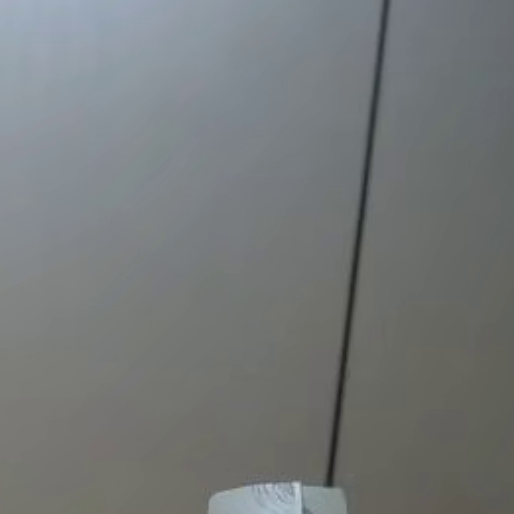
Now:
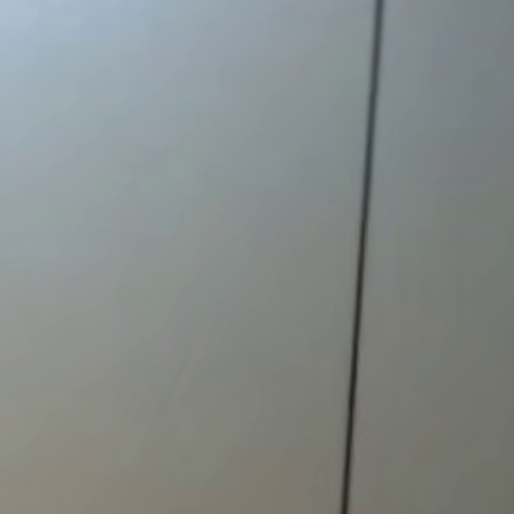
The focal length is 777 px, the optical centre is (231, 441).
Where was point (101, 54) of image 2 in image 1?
[101, 171]
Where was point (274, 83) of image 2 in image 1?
[265, 210]
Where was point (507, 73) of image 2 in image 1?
[485, 215]
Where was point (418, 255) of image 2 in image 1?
[394, 380]
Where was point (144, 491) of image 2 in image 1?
out of view
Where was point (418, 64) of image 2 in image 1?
[402, 201]
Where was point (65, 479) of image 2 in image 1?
out of view
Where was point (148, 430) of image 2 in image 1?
out of view
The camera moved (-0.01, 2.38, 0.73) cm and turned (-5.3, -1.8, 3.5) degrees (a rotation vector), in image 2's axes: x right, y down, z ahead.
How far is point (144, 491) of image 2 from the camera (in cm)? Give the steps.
Same point in image 1: out of view, so can't triangulate
Depth by eye ≈ 45.6 cm
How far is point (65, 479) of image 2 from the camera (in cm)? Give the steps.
Same point in image 1: out of view, so can't triangulate
Depth by eye ≈ 45.3 cm
